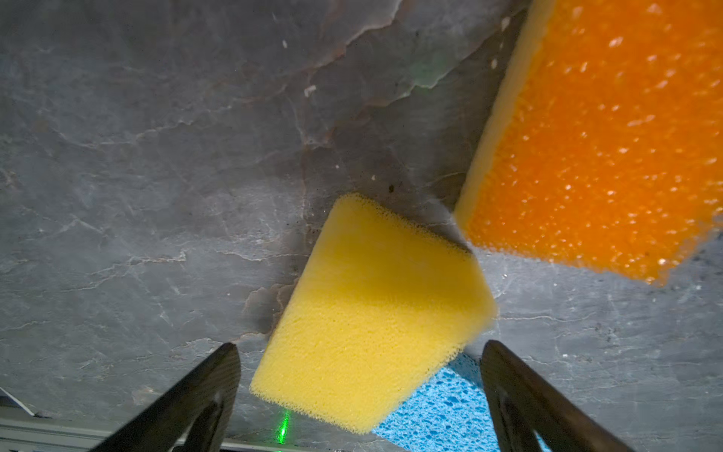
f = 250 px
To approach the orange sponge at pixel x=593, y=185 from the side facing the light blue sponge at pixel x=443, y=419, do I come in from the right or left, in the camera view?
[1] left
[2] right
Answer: 1
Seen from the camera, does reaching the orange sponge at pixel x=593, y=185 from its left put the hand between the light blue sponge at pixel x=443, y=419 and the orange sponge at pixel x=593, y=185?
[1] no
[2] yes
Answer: 2
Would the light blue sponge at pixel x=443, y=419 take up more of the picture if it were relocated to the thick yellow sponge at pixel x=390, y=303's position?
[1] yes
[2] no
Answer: 1
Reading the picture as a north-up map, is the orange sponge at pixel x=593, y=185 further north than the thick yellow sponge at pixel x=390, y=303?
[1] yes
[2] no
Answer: 1
